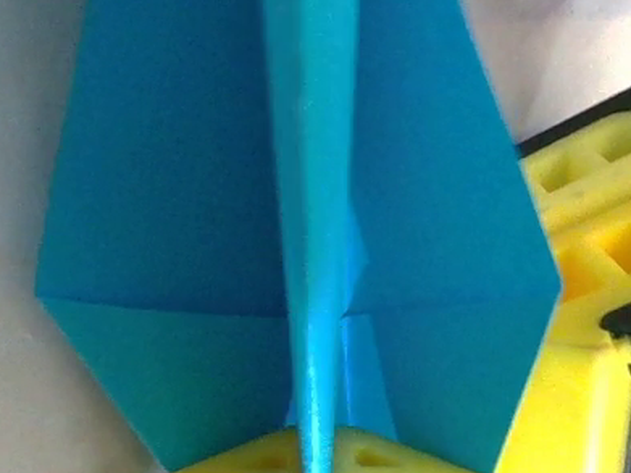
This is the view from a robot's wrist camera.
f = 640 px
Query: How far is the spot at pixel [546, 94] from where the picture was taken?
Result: The distance between the lens and the spot at pixel [546, 94] is 15.3 centimeters.
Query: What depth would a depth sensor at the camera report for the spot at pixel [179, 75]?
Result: Measured from the camera, the spot at pixel [179, 75] is 6.6 centimeters away.
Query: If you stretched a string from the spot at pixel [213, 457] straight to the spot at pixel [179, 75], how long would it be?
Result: Going straight from the spot at pixel [213, 457] to the spot at pixel [179, 75] covers 4.7 centimeters.
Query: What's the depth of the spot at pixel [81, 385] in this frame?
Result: The spot at pixel [81, 385] has a depth from the camera of 7.6 centimeters.
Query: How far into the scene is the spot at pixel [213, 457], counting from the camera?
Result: The z-distance from the camera to the spot at pixel [213, 457] is 8.1 centimeters.
